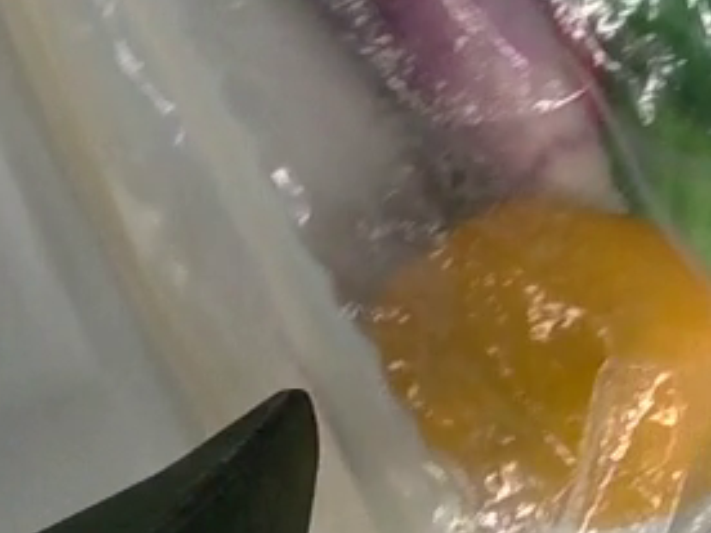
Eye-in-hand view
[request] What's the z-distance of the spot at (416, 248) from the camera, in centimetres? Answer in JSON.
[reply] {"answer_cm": 19.8}
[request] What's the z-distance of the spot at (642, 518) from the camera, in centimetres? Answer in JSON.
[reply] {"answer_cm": 20.1}
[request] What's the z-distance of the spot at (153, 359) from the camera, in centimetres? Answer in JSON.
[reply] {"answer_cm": 17.6}
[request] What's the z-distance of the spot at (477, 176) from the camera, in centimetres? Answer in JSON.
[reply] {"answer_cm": 20.4}
